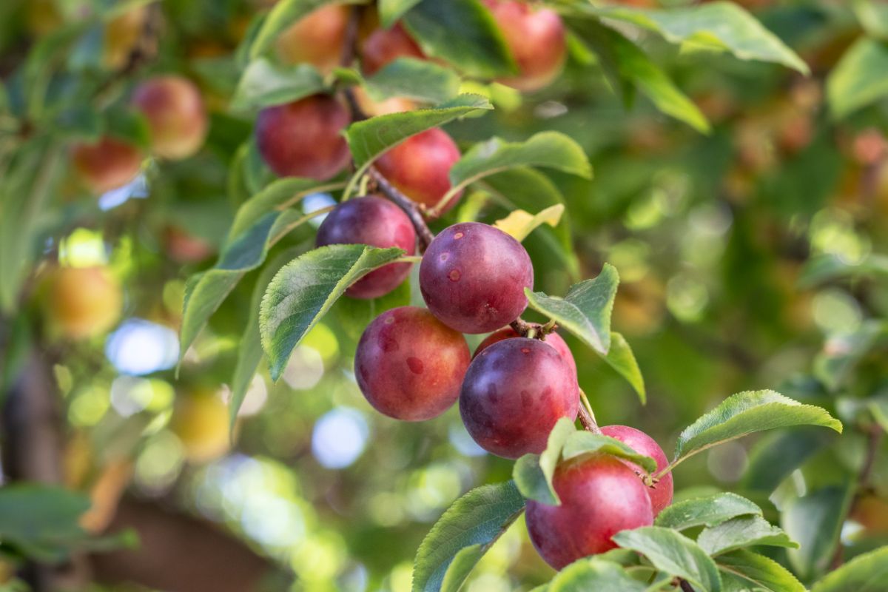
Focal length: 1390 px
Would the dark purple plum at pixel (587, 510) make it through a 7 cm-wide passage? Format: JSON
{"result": true}

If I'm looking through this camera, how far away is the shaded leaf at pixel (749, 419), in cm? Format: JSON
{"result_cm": 36.8}

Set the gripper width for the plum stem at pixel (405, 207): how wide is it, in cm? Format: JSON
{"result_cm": 0.4}

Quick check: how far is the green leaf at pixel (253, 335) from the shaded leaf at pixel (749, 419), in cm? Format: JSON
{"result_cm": 16.2}

